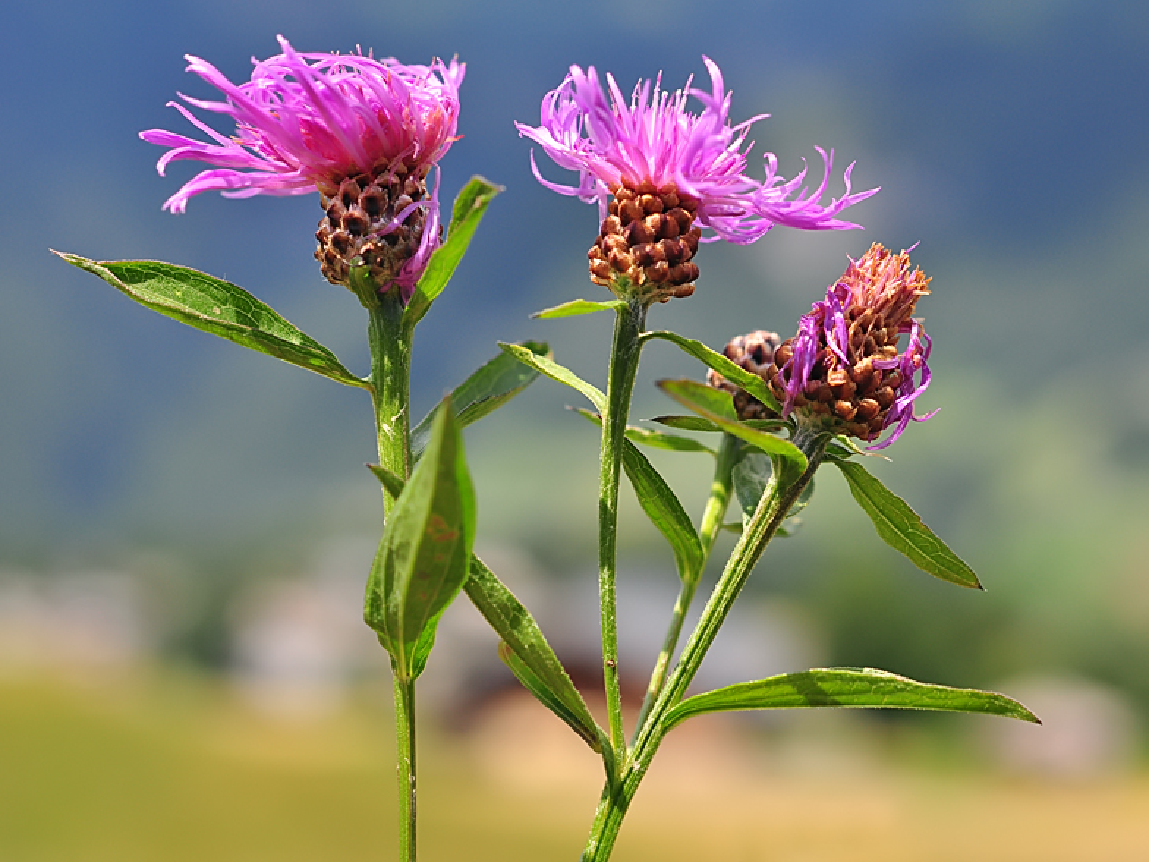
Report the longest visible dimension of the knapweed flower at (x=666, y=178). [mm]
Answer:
Roughly 40 mm.
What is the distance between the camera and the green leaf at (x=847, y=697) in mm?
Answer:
172 mm or so.
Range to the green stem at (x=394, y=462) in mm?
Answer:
Around 177 mm.
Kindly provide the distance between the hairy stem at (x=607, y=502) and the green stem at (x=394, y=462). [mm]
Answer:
About 25 mm, straight-line.
